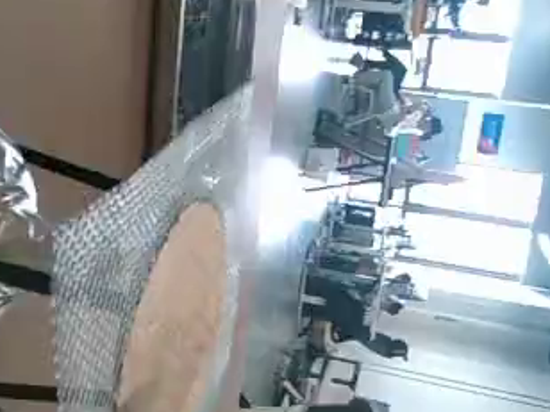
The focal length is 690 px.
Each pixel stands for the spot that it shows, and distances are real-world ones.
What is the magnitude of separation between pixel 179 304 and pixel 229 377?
748 mm

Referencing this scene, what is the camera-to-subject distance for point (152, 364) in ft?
0.597

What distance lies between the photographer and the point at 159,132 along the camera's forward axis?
1.570ft

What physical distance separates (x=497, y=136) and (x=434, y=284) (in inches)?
59.91

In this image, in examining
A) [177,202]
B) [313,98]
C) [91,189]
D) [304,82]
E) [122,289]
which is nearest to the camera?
[122,289]

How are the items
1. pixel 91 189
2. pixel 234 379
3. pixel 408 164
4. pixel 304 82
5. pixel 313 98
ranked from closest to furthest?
1. pixel 91 189
2. pixel 234 379
3. pixel 304 82
4. pixel 313 98
5. pixel 408 164

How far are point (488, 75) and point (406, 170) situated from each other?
1138 millimetres

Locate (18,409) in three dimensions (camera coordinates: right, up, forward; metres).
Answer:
(-0.140, -0.111, 0.364)

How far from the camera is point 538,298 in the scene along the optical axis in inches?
267.14

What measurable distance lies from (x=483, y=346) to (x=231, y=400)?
632.6 cm

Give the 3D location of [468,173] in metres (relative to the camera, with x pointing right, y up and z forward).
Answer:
(1.783, 0.301, 6.639)

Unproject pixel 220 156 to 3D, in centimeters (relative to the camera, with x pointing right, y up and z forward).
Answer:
(-1.7, 1.5, 21.1)

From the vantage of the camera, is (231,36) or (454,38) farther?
(454,38)

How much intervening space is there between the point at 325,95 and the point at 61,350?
619.8 centimetres

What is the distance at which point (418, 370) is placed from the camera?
6.629 metres

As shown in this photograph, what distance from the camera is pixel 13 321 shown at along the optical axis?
346 millimetres

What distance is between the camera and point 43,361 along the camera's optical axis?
0.383 meters

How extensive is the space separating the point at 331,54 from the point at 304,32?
1.164 meters

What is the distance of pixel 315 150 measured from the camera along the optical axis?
623.4 centimetres

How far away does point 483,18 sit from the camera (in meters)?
6.347

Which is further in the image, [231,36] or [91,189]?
[231,36]

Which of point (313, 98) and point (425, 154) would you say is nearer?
point (313, 98)

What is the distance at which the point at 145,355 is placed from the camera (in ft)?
0.573
